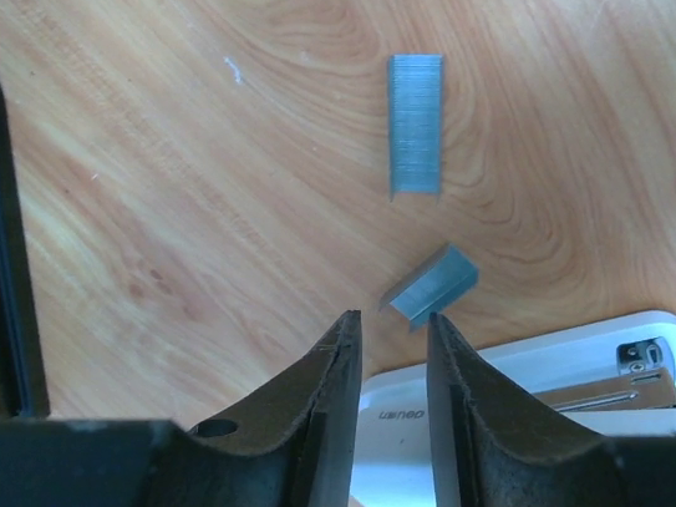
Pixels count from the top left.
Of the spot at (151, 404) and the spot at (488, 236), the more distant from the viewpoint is the spot at (151, 404).
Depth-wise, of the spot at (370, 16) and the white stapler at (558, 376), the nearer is the spot at (370, 16).
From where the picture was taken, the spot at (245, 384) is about 199mm away.
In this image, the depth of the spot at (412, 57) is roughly 128mm.
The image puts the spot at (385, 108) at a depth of 136mm.
